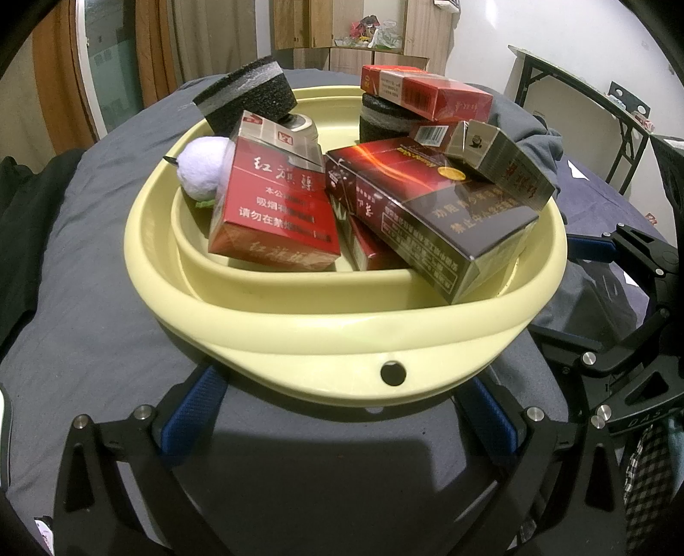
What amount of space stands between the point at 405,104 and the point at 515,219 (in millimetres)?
104

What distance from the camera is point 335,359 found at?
7.2cm

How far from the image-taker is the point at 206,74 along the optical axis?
117.4 centimetres

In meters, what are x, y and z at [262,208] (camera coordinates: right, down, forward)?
(-0.033, -0.028, 0.103)

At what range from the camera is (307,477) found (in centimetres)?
8.6

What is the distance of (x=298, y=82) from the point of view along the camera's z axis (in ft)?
1.120

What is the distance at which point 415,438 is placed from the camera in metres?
0.096

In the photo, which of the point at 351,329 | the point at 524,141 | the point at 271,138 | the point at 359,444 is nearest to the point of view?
the point at 351,329

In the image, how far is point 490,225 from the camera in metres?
0.087

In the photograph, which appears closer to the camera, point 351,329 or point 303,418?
point 351,329

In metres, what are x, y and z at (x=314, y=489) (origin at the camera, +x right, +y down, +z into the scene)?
(-0.011, 0.086, 0.082)

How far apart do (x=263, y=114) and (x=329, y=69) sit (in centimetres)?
192.5

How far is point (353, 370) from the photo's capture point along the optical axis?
0.071 m

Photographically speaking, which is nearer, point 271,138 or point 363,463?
point 363,463

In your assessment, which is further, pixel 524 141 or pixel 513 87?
pixel 513 87

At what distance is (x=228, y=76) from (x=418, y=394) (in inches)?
8.23

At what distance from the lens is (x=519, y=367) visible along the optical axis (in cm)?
10.0

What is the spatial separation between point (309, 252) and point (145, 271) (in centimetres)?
7.4

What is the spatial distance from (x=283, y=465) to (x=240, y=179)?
123 millimetres

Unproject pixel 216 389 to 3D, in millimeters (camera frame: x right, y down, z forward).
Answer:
(-54, 48, 98)

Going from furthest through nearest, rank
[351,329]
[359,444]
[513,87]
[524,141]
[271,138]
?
[513,87] → [524,141] → [271,138] → [359,444] → [351,329]

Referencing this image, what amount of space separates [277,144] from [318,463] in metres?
0.155

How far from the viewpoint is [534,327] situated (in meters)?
0.114
